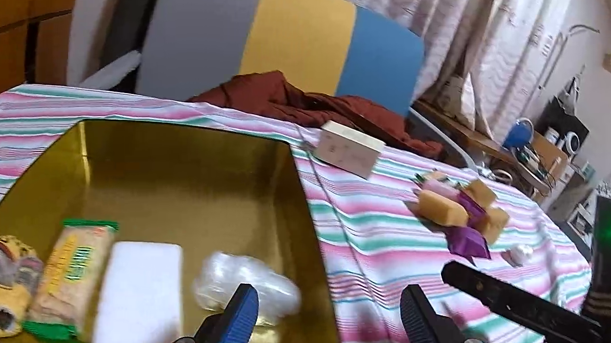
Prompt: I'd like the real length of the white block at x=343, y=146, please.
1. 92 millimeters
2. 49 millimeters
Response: 1

